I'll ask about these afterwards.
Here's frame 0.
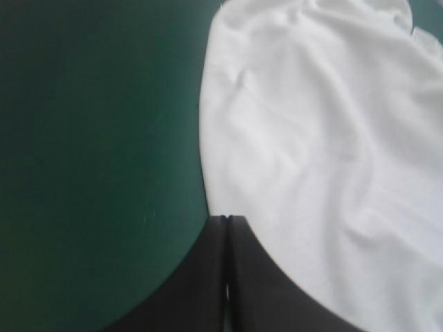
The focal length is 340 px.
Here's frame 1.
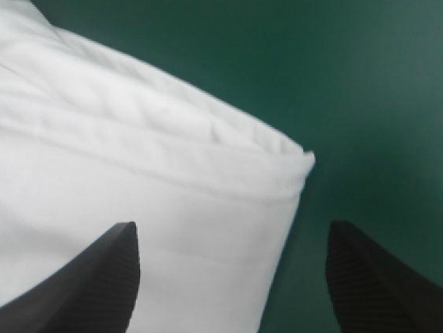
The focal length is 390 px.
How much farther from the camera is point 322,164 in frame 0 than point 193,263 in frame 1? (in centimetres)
5.1
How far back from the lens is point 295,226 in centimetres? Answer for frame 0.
22.9
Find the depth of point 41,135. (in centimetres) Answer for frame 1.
25.8
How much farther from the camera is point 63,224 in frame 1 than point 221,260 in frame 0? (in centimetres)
16.3
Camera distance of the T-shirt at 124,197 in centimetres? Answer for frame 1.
23.8
